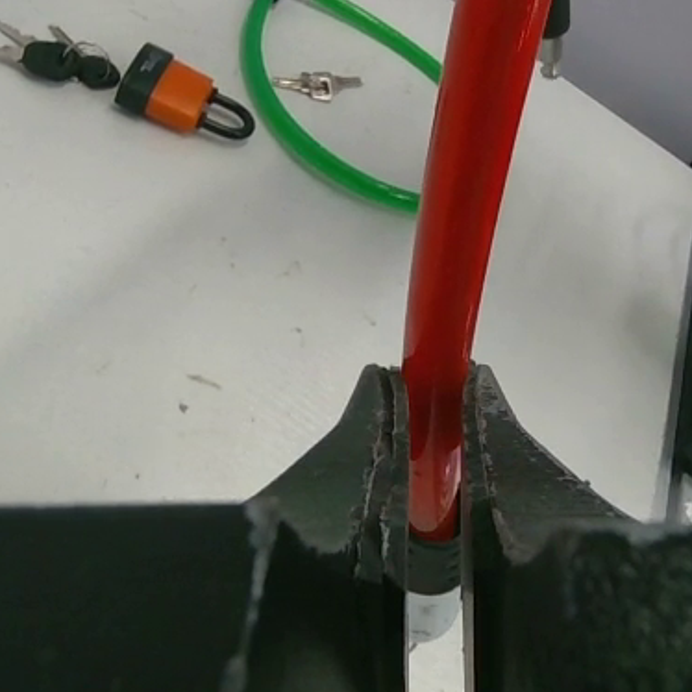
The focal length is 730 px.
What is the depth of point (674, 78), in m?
0.70
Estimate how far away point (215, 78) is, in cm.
44.6
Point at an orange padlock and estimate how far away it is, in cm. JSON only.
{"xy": [161, 89], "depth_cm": 38.8}
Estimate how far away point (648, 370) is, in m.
0.47
